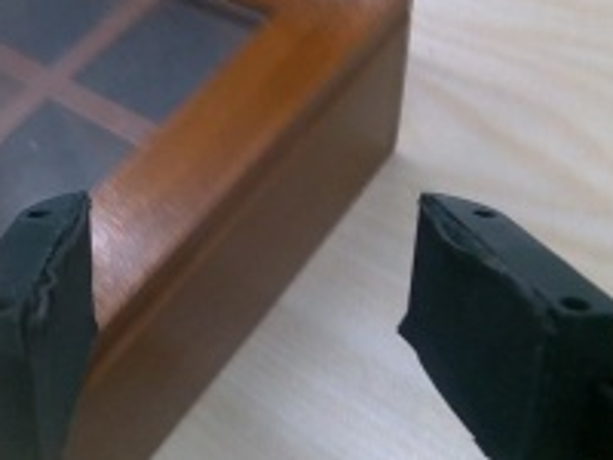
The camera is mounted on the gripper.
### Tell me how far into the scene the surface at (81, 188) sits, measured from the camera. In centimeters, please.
Approx. 14.7 centimeters.

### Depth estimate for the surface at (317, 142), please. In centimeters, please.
Approx. 16.3 centimeters.

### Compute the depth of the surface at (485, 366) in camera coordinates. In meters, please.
Approx. 0.085 meters.

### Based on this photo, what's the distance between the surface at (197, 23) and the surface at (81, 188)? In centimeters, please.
Approx. 5.9 centimeters.

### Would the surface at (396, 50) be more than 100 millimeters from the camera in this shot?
Yes.

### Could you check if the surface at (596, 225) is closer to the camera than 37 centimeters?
Yes.

